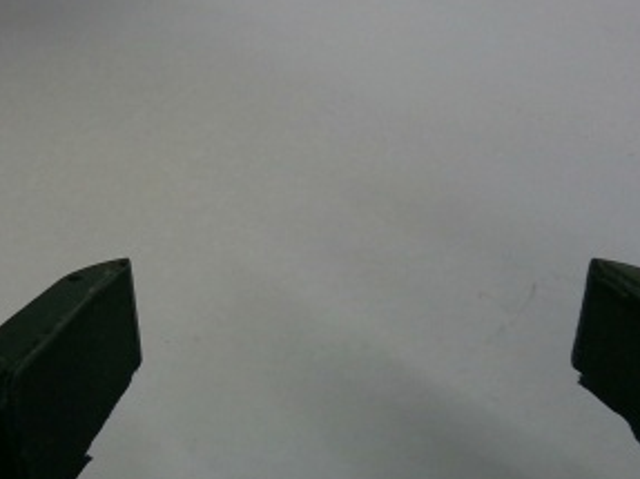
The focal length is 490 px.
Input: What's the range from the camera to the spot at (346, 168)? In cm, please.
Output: Its depth is about 18.9cm.
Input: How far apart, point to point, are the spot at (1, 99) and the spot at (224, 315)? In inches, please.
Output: My estimate is 6.7in.
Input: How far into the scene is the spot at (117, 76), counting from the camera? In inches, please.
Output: Roughly 9.3in.
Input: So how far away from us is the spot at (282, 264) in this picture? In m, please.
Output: Looks like 0.163m.
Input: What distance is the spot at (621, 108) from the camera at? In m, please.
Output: That's 0.204m.
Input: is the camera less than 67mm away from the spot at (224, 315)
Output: no
